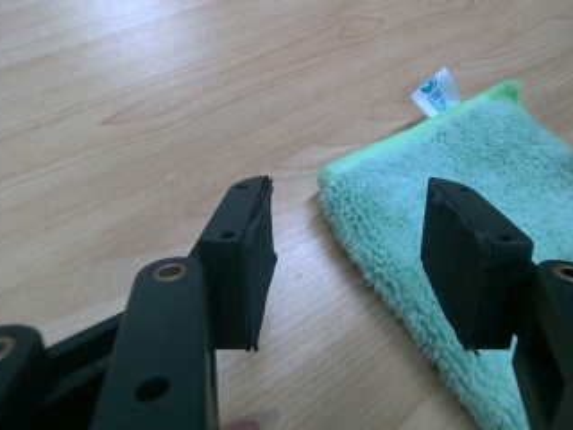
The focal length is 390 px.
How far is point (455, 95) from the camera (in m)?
0.19
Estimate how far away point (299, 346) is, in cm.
13.3
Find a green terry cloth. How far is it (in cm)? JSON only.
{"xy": [484, 147], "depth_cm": 17.3}
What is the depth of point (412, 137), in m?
0.17
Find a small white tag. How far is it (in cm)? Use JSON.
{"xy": [436, 95], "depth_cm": 18.0}
